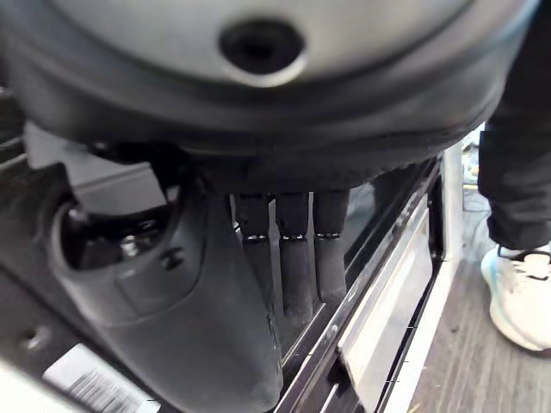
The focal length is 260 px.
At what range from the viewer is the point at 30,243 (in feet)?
0.39

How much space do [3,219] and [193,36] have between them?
5.36 inches

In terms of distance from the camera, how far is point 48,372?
11.5cm

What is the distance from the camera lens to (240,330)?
73 mm

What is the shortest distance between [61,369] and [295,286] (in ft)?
0.38

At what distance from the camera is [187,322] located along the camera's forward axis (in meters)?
0.06

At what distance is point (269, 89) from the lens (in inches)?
1.85

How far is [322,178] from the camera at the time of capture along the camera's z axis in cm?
7.5

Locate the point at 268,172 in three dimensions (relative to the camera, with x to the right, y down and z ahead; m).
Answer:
(-0.002, -0.012, 0.069)

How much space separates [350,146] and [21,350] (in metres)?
0.15

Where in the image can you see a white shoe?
[516, 297]

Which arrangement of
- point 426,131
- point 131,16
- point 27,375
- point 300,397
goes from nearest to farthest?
point 131,16, point 426,131, point 27,375, point 300,397

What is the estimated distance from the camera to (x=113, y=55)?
4.1 cm

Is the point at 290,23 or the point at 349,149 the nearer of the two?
the point at 290,23

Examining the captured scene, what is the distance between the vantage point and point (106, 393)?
132mm

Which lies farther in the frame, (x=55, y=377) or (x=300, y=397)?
(x=300, y=397)

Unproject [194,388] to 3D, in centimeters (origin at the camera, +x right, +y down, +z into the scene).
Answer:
(-2.3, 4.8, 7.2)

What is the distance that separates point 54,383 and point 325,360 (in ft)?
0.73
